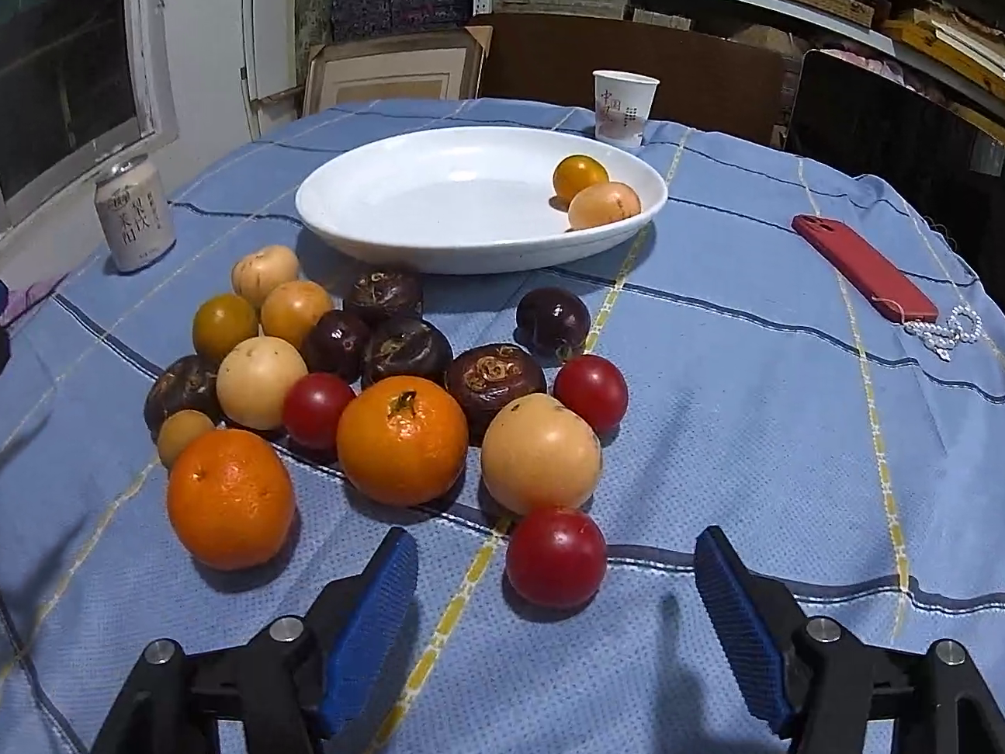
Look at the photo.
Drawing a vertical line through the beaded charm, how many of the red tomato at 557,556 and the beaded charm lie strictly to its right in the picture: one or none? none
Assuming x increases rightward, does the beaded charm have a larger x-coordinate than the image's centre pixel? yes
After the flat red phone and the red tomato at 557,556 trade places, the red tomato at 557,556 ends up on which side of where it started in the image, left or right? right
Is the flat red phone's pixel x-coordinate greater than half the image width? yes
